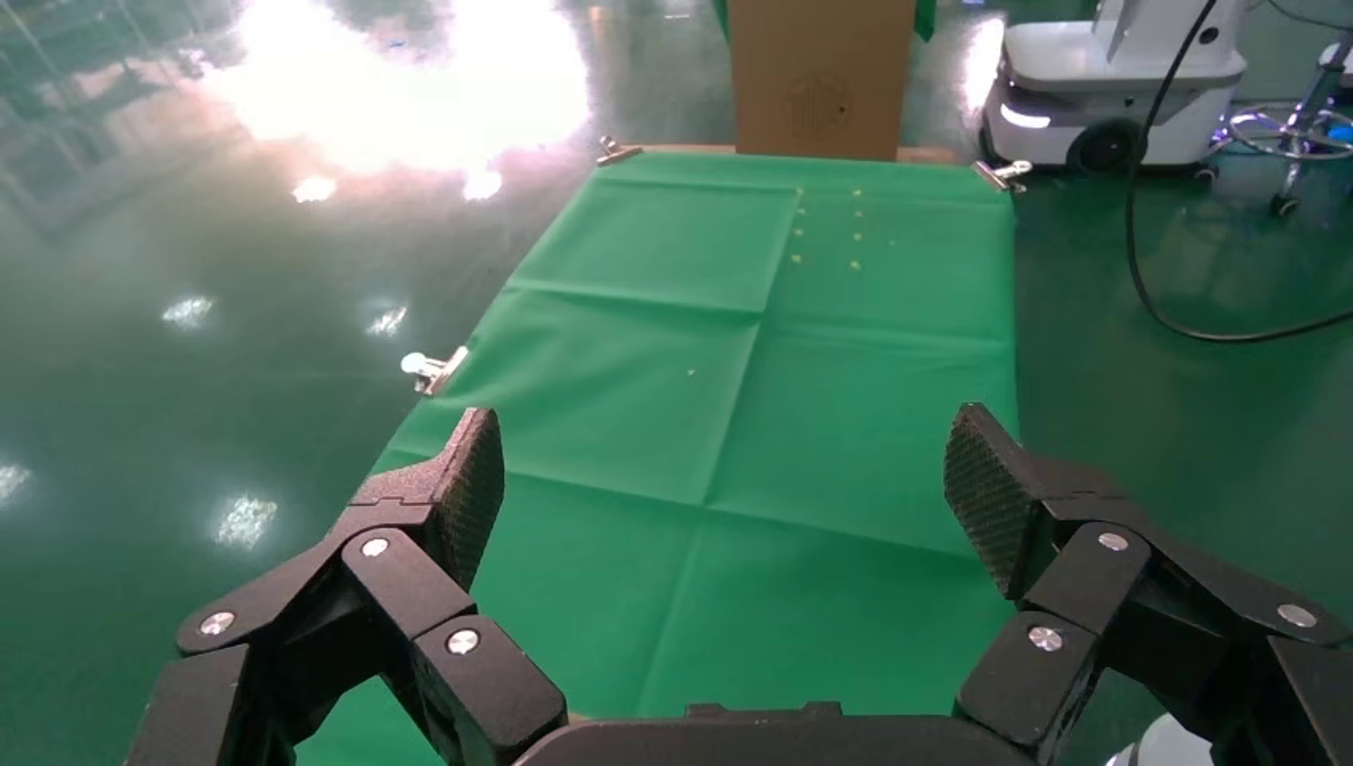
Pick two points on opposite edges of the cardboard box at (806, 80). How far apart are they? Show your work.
Physical size ≈ 38.4 cm
Edge pixels: (734, 80), (905, 80)
Size in the image = 905 - 734 = 171 px
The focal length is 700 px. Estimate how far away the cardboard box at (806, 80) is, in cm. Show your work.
Depth = focal length · physical size / size in the image = 700 · 38.4 / 171 = 157.2 cm
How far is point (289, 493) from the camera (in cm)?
134.3
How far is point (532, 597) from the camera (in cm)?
57.0
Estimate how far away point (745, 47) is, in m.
1.529
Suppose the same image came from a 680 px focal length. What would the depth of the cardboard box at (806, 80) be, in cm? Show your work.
Depth = focal length · physical size / size in the image = 680 · 38.4 / 171 = 152.7 cm
